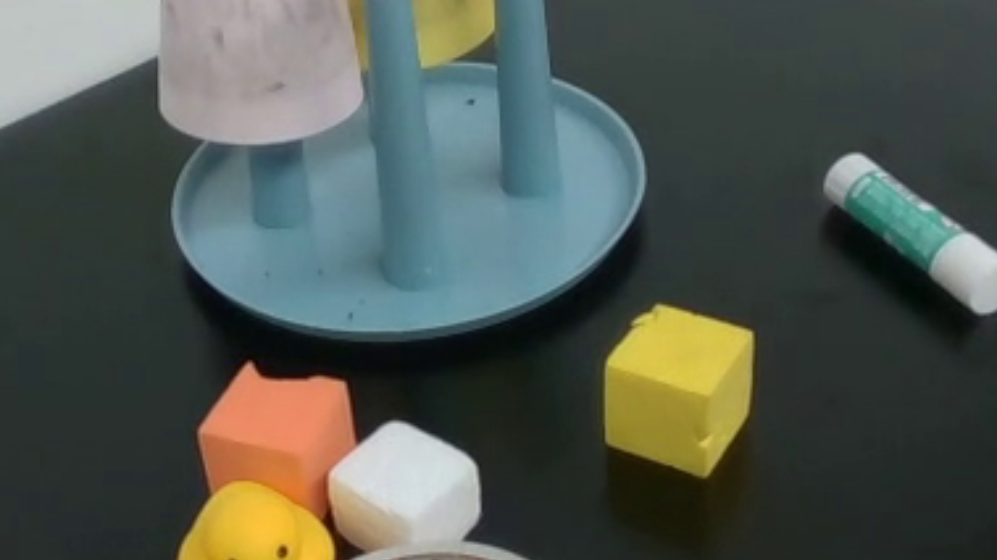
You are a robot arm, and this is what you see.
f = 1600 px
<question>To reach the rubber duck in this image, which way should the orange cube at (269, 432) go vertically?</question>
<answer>Down.</answer>
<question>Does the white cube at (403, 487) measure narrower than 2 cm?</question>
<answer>No.</answer>
